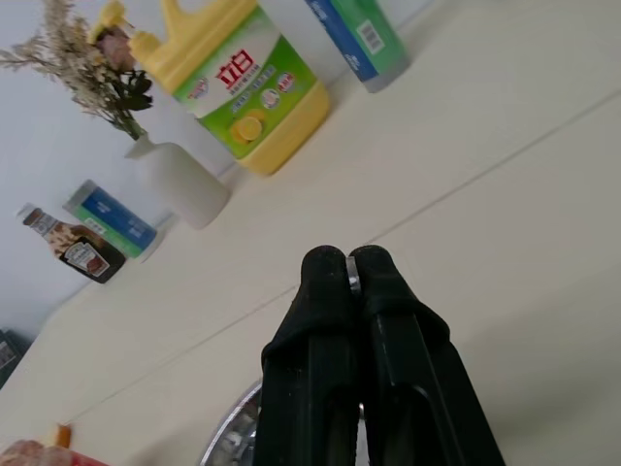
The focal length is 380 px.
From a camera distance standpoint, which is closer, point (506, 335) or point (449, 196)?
point (506, 335)

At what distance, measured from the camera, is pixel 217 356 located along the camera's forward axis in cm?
30.2

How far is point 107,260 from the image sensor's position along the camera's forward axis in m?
0.698

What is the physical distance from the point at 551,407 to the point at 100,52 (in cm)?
51.4

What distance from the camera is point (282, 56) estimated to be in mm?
442

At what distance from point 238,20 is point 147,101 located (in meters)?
0.155

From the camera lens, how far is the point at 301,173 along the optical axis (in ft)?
1.421

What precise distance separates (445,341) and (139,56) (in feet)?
1.515

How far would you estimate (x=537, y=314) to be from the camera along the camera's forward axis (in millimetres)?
158

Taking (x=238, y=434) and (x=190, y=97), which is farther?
(x=190, y=97)

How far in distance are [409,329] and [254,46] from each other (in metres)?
0.434

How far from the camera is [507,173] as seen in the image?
0.224 metres

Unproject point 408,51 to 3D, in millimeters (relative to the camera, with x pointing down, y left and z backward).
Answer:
(-216, -122, -455)

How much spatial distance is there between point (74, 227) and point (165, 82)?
1.315 feet

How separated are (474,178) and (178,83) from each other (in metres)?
0.329

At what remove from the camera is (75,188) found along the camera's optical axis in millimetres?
692

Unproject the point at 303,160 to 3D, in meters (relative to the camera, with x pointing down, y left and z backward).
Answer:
(-0.085, 0.004, -0.453)

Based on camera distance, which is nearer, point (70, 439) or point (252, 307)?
point (252, 307)

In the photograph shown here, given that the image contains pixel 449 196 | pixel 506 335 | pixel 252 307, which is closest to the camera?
pixel 506 335

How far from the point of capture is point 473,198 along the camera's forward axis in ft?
0.754

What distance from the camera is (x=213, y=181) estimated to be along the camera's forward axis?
0.534 m

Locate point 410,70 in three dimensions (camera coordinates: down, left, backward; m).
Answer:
(-0.178, -0.114, -0.418)

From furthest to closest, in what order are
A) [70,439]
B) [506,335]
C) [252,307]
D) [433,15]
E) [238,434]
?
[433,15] > [70,439] > [252,307] > [238,434] > [506,335]
